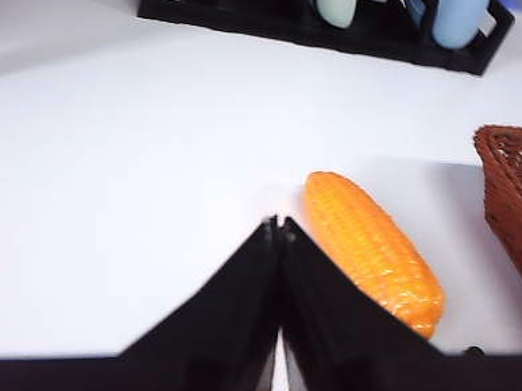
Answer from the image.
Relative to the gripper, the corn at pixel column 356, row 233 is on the right.
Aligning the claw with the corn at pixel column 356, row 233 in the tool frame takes 4.8 cm to the right and 12.7 cm down.
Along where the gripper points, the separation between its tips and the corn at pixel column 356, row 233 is 20.9 cm.
